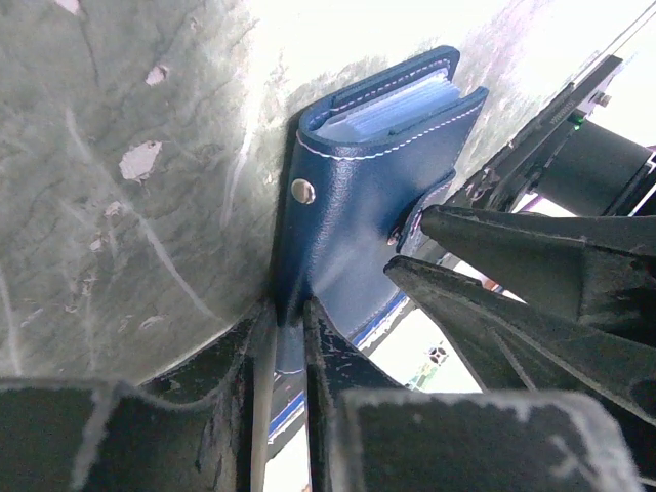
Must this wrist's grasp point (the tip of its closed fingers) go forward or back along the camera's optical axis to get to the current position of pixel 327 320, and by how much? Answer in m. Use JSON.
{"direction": "back", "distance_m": 0.031}

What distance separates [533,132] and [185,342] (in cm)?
27.1

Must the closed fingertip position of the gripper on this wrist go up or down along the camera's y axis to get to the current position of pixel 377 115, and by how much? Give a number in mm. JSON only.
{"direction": "up", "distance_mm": 53}

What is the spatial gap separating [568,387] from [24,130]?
137mm

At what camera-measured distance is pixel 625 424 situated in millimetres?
117

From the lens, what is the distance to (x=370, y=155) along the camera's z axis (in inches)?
4.30

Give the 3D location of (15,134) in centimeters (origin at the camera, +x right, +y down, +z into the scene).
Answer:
(-4.4, -1.6, 6.0)

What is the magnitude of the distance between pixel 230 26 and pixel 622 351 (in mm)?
115

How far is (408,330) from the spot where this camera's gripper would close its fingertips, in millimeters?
280

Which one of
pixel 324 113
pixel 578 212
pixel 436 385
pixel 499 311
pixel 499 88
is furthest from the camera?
pixel 436 385

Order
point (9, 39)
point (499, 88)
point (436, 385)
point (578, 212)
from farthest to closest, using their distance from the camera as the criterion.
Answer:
point (436, 385)
point (578, 212)
point (499, 88)
point (9, 39)

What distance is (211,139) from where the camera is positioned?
0.292ft

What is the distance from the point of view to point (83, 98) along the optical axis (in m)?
0.06

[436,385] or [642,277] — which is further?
[436,385]

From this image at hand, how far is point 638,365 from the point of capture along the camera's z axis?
0.350ft

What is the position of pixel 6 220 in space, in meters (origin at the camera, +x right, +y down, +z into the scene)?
(-0.050, -0.004, 0.066)

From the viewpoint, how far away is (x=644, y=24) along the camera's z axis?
1.302 ft

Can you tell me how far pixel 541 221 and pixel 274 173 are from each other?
0.278 ft

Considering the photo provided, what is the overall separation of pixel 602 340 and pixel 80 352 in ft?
0.41

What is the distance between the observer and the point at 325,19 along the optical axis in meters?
0.09

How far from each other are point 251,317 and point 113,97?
66 millimetres

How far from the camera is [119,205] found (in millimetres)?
81

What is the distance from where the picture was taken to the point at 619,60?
0.36 metres

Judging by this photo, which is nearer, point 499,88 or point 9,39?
point 9,39

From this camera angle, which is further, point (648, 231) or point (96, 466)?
point (648, 231)

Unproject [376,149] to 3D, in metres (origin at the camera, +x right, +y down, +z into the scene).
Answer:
(0.012, -0.024, 0.109)

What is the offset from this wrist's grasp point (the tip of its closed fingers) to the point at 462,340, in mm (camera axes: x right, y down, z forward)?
(59, 14, 6)
